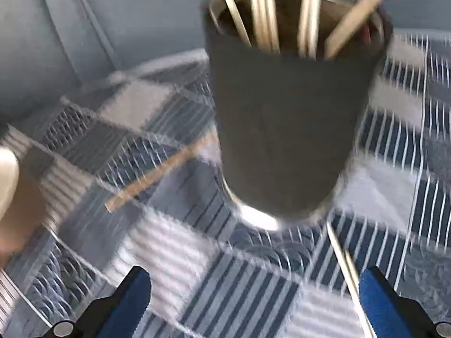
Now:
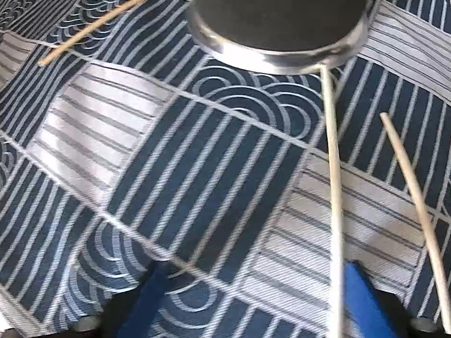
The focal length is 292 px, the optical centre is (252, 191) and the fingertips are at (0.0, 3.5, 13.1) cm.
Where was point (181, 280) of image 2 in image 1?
out of view
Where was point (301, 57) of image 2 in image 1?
[298, 219]
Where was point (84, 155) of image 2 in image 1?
[156, 285]
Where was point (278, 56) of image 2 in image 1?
[282, 217]
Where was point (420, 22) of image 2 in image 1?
[384, 166]
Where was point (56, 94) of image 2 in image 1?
[125, 236]
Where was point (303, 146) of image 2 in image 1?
[300, 280]
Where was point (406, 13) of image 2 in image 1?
[374, 160]
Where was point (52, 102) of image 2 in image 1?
[123, 242]
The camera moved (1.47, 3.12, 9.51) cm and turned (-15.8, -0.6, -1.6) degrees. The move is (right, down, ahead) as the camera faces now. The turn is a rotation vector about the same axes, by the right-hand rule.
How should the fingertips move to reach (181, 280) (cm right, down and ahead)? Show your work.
Same point in image 1: out of view, so can't triangulate
Depth by eye: about 12.2 cm
Right of the camera: about -3.2 cm
Down from the camera: about 3.9 cm
Offset = (right, down, depth) - fingertips = (-3.2, 3.9, 12.2) - (0.0, 3.5, 13.1) = (-3.2, 0.4, -0.9) cm
If I closed now, would that point be between the fingertips? maybe
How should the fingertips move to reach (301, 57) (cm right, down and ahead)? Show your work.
Same point in image 1: (298, 219)
Lens distortion: too large to triangulate
Depth by eye: about 14.6 cm
Right of the camera: about 2.7 cm
Down from the camera: about -7.3 cm
Offset = (right, down, depth) - fingertips = (2.7, -7.3, 14.6) - (0.0, 3.5, 13.1) = (2.7, -10.8, 1.5) cm
If I closed now, would that point be between the fingertips? no
